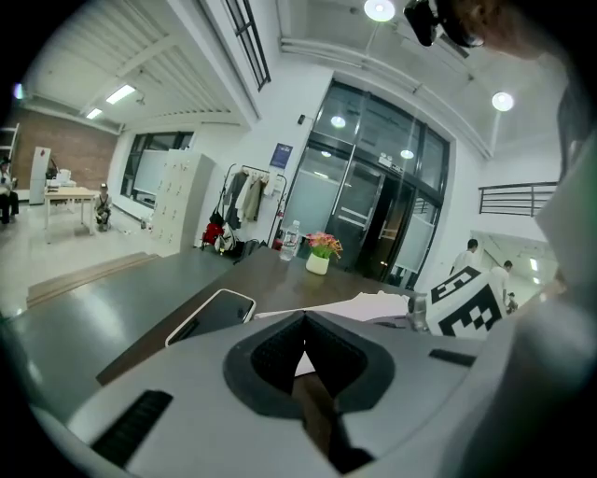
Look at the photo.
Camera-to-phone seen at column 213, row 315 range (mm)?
The phone seen at column 213, row 315 sits about 190 mm away.
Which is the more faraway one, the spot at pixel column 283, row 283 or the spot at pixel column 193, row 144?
Farther: the spot at pixel column 193, row 144
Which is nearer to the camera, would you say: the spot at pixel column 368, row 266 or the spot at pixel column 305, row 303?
That would be the spot at pixel column 305, row 303.
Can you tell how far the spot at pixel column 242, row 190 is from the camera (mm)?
About 1918 mm from the camera.
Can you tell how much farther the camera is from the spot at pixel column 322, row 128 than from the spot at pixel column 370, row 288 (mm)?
Roughly 1861 mm farther from the camera.
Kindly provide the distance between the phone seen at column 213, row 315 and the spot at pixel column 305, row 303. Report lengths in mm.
Around 241 mm.
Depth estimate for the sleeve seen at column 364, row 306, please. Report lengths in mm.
Somewhere near 435 mm.
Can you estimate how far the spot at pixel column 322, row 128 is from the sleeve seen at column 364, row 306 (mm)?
Around 3373 mm.
